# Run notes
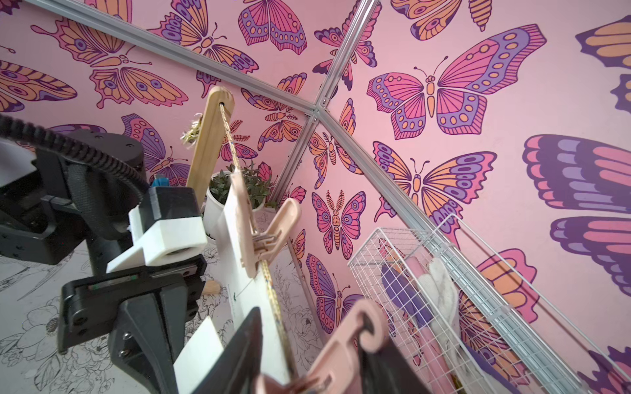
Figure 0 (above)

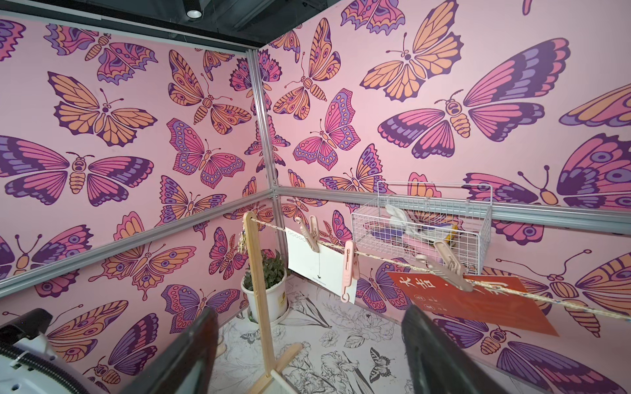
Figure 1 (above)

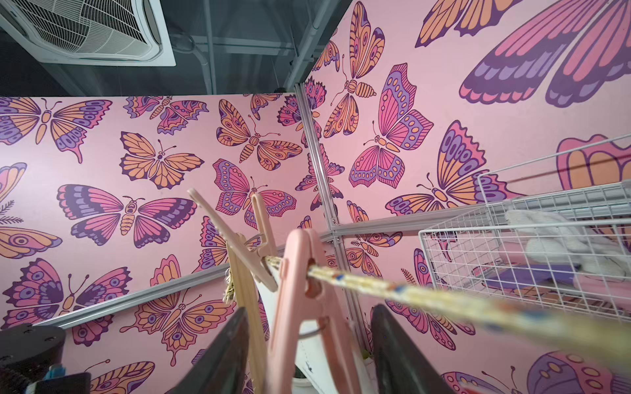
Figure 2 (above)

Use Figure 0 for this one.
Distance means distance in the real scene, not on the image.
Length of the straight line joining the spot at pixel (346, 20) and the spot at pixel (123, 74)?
0.585 m
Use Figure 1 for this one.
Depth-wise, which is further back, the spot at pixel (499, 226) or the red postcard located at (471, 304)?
the spot at pixel (499, 226)
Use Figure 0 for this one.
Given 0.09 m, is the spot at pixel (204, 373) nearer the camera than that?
no
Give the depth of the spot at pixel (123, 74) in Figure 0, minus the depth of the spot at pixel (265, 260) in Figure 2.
0.379 m
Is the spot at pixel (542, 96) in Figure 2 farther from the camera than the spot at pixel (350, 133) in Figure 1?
no
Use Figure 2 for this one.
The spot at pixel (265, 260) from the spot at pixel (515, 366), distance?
0.505 m
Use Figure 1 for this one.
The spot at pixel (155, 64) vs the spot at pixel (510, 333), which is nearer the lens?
the spot at pixel (510, 333)
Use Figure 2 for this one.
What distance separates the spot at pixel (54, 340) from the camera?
0.201 m
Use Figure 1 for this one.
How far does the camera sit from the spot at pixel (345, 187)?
0.777 m
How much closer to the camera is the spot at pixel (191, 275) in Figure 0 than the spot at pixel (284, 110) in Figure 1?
0.662 m
